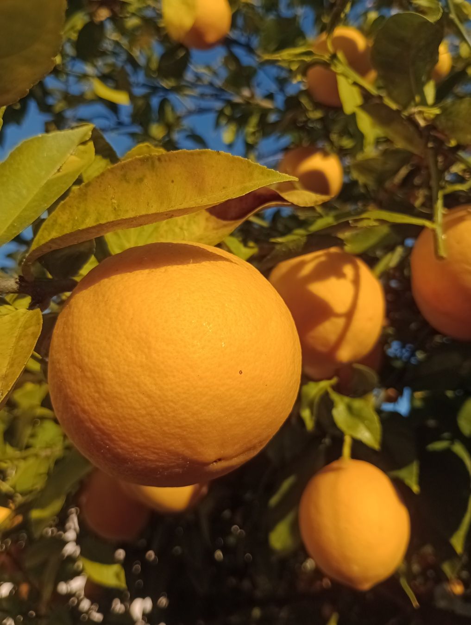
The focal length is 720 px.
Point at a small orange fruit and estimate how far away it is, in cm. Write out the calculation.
Position in the image: (172, 363)
Edges: (56, 410), (291, 316)
Size in pixels = sqrt((291 - 56)**2 + (410 - 316)**2) = 253 px
Real size ~ 7.9 cm
Distance from the camera = focal length * real size / size in pixels = 720 * 7.9 / 253 = 22.5 cm
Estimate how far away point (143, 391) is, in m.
0.219
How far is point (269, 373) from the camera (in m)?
0.232
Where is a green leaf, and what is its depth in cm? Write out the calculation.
Position in the image: (151, 195)
Edges: (32, 242), (292, 176)
Size in pixels = sqrt((292 - 32)**2 + (242 - 176)**2) = 268 px
Real size ~ 7.8 cm
Distance from the camera = focal length * real size / size in pixels = 720 * 7.8 / 268 = 21.0 cm
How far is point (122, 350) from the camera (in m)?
0.220
